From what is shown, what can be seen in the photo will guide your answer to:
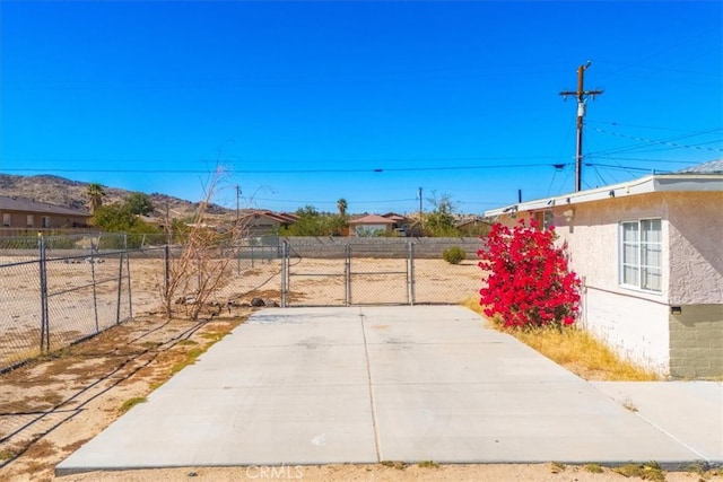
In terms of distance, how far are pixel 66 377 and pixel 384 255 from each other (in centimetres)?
3056

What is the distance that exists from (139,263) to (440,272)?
1688 cm

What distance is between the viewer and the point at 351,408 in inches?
219

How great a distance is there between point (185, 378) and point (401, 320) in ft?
18.0

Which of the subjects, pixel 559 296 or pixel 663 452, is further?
pixel 559 296

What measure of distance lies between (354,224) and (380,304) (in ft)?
163

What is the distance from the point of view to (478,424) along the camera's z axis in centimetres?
504

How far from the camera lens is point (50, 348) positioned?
8297 mm

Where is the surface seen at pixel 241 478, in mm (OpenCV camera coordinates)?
(-912, 1799, 4047)

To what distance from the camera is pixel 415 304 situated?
540 inches

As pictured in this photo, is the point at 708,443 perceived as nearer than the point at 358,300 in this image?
Yes

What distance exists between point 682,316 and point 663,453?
2.71 metres

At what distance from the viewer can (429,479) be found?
4.02 meters

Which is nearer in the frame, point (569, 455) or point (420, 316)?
point (569, 455)

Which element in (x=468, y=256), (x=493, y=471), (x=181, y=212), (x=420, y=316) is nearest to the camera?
(x=493, y=471)

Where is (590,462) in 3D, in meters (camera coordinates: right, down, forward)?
(1.82, 1.76, 4.24)

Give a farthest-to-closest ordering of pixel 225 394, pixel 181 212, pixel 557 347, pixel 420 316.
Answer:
pixel 181 212 > pixel 420 316 > pixel 557 347 > pixel 225 394

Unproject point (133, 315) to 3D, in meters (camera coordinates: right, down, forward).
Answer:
(-5.22, 1.71, 12.24)

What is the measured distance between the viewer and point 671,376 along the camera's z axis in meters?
6.50

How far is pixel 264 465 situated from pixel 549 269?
6799 mm

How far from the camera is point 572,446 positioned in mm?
4516

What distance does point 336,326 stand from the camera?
1055 centimetres

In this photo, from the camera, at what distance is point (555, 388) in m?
6.17
